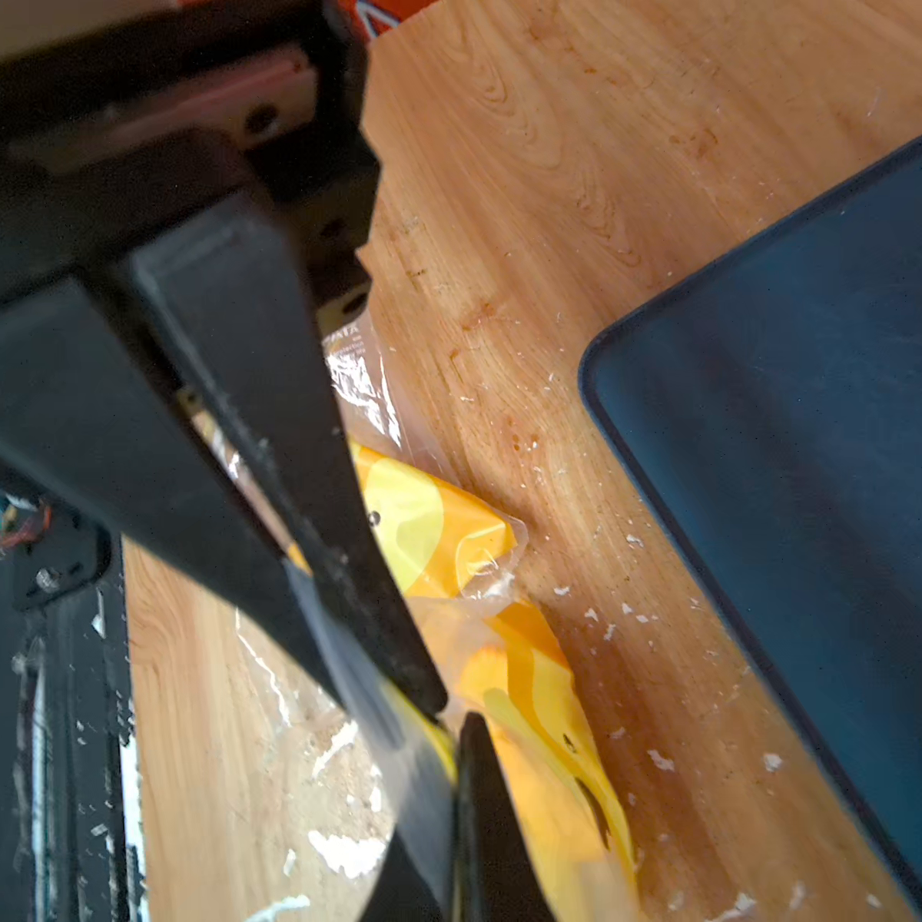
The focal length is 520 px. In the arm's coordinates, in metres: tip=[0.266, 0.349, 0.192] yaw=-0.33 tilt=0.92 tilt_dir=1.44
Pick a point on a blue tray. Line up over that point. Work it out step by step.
Blue tray: at (868, 411)
Going straight down, the gripper lands at: (548, 721)
Error right in the image ~ 0.166 m
Error up in the image ~ 0.131 m
Image right, in the arm's axes = (cos(yaw), sin(yaw)) = (cos(-0.33), sin(-0.33)) = (0.946, -0.324)
Image up, in the arm's axes = (-sin(yaw), cos(yaw)) = (0.324, 0.946)
Move = error right * image right + error up * image up = 0.166 * (0.946, -0.324) + 0.131 * (0.324, 0.946) = (0.199, 0.070) m
Goal = tip + move = (0.266, 0.349) + (0.199, 0.070) = (0.465, 0.419) m
Distance to move = sqrt(0.199**2 + 0.070**2) = 0.211 m
Lined up to begin with (within 0.02 m)? 0.211 >= 0.02, so no
